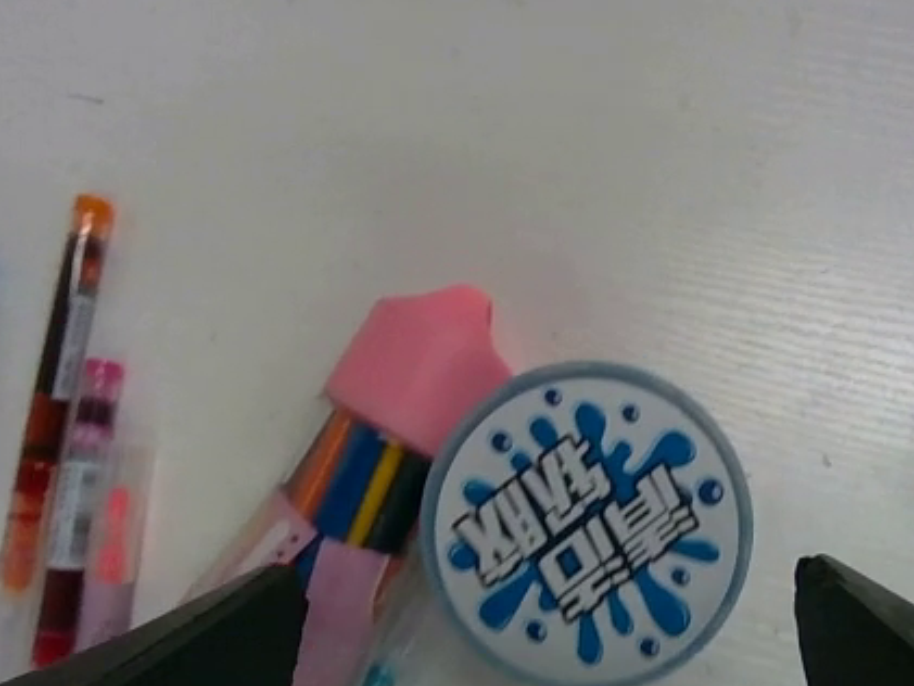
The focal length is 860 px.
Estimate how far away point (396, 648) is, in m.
0.23
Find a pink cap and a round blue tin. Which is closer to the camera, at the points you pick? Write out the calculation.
Pink cap: at (422, 363), depth: about 19.7 cm
Round blue tin: at (585, 539), depth: about 16.4 cm
Comparison: 16.4 < 19.7
Closer: round blue tin
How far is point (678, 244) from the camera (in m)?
0.24
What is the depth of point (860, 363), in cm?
23.2
